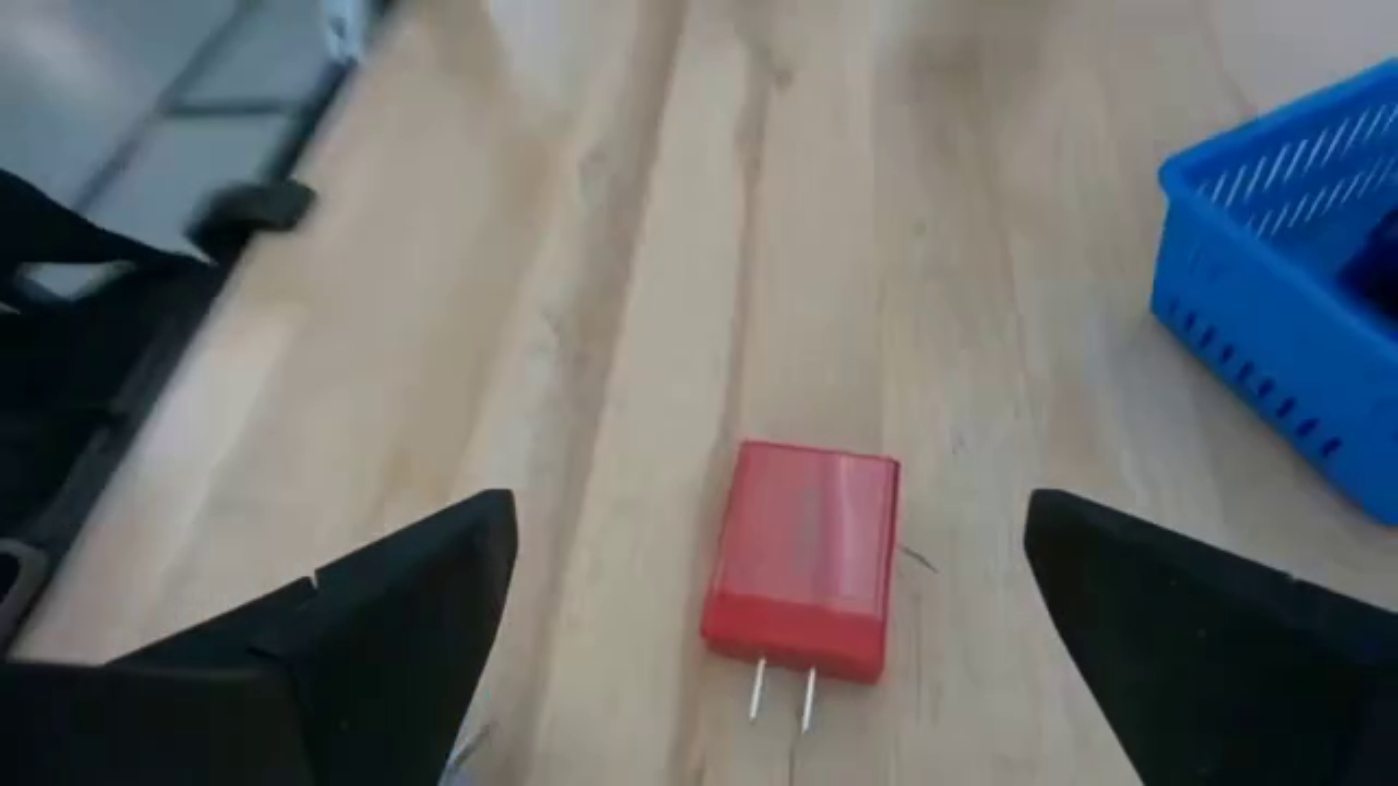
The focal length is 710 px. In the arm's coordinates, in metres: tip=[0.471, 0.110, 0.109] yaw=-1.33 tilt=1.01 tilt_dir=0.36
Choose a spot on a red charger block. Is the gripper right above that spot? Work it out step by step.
Red charger block: at (798, 588)
Where the gripper would land: (802, 651)
Error right in the picture ≈ -0.001 m
Error up in the picture ≈ 0.015 m
Picture right, in the arm's axes = (cos(yaw), sin(yaw)) = (cos(-1.33), sin(-1.33)) = (0.238, -0.971)
Picture up, in the arm's axes = (-sin(yaw), cos(yaw)) = (0.971, 0.238)
Move = error right × picture right + error up × picture up = -0.001 × (0.238, -0.971) + 0.015 × (0.971, 0.238) = (0.014, 0.005) m
Target = tip + move = (0.471, 0.110) + (0.014, 0.005) = (0.485, 0.115) m
Length of the move = √(0.014² + 0.005²) = 0.015 m
Lined up (within 0.02 m)? 0.015 < 0.02, so yes
